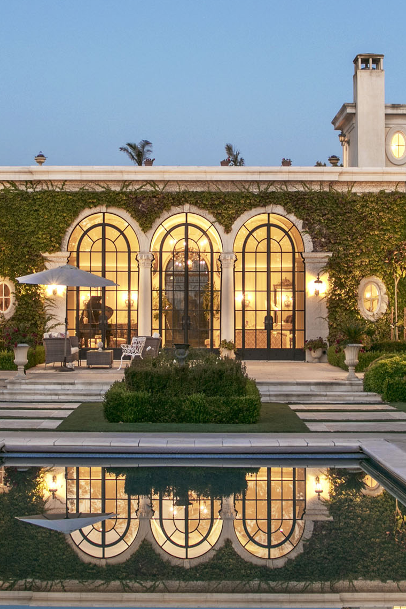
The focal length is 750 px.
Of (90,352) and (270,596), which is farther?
(90,352)

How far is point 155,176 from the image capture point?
786 inches

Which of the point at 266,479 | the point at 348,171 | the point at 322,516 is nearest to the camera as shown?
the point at 322,516

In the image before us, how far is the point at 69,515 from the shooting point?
6392 millimetres

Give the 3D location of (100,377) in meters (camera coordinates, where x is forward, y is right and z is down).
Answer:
(15.39, -2.11, 1.51)

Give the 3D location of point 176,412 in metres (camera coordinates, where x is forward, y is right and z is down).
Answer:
(10.87, -0.39, 1.56)

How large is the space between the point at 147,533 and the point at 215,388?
17.3ft

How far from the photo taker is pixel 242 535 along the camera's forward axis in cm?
589

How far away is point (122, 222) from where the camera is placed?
68.8 ft

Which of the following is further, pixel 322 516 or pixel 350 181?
pixel 350 181

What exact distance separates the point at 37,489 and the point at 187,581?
9.26ft

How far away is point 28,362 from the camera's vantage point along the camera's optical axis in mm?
16413

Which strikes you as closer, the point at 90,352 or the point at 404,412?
the point at 404,412

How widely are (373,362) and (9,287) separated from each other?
1023 cm

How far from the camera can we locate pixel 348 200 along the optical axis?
20086 millimetres

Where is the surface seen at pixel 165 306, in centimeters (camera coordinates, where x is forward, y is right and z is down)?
(2069, -102, 7)

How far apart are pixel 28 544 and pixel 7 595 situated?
3.18ft

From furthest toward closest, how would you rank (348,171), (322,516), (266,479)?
(348,171), (266,479), (322,516)

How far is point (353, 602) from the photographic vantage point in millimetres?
4547

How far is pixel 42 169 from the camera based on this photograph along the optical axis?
1978 centimetres

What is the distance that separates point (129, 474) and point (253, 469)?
135 centimetres

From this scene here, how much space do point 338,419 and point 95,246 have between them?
1075cm

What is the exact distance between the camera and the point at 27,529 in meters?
5.98
